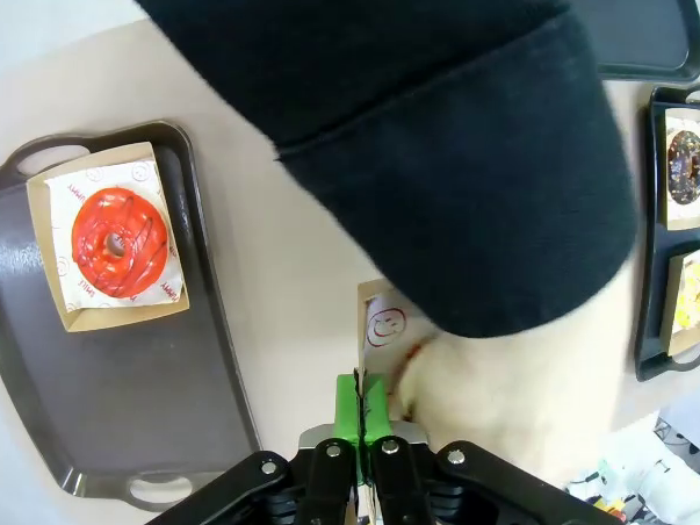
> Estimate the distance that separates the spot at <128, 270> and the spot at <74, 5>. In millimetres, please. Answer in a sentence.
distance from the spot at <128, 270> to the spot at <74, 5> is roughly 266 mm
> How far is the spot at <109, 501> from me, looking through this camera? In millimetres, please. Answer in a sentence.
In this image, the depth of the spot at <109, 501> is roughly 419 mm.
> how far away is the spot at <173, 299> from the camera in this shot
In millimetres, please. Answer in a sentence.
The z-distance from the camera to the spot at <173, 299> is 348 mm.
> need distance the spot at <109, 501> to the spot at <43, 179>
In millimetres, please. Answer in a sentence.
The actual distance between the spot at <109, 501> and the spot at <43, 179> is close to 403 mm.
> Quick check: how far is the spot at <178, 153> from the spot at <225, 439>? In millimetres, please. Reply in plain English.
Straight-line distance, the spot at <178, 153> to the spot at <225, 439>: 295 mm.
> Distance of the spot at <128, 270> from the lens? In millimetres, please. Answer in a sentence.
In camera coordinates, the spot at <128, 270> has a depth of 319 mm.
